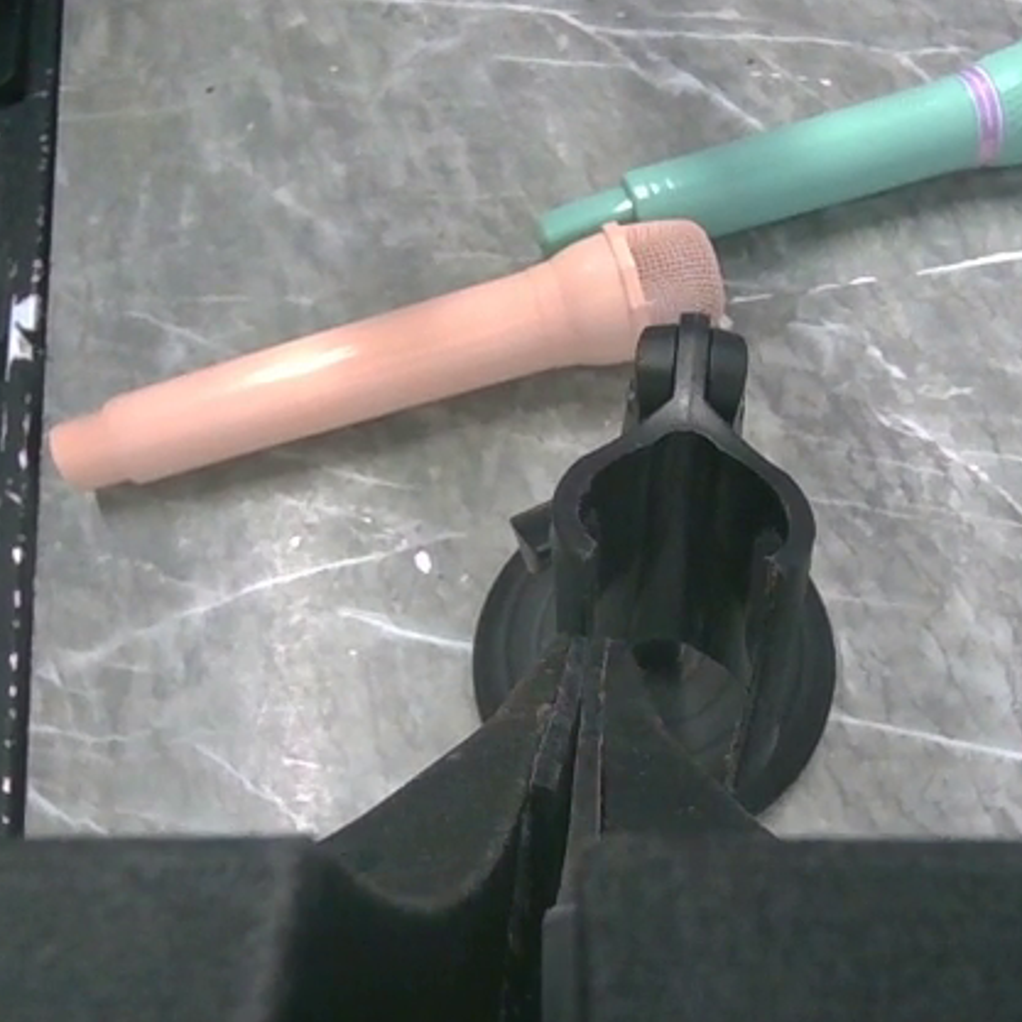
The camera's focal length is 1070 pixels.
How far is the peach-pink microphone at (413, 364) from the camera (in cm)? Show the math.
Real size ≈ 23.1 cm
Endpoints: (71, 484), (715, 260)
Apparent size = √((715 − 71)² + (484 − 260)²) = 682 px
Depth = focal length × real size ÷ apparent size = 1070 × 23.1 ÷ 682 = 36.2 cm
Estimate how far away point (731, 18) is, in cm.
46.0
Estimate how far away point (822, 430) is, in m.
0.381
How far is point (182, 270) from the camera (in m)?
0.414
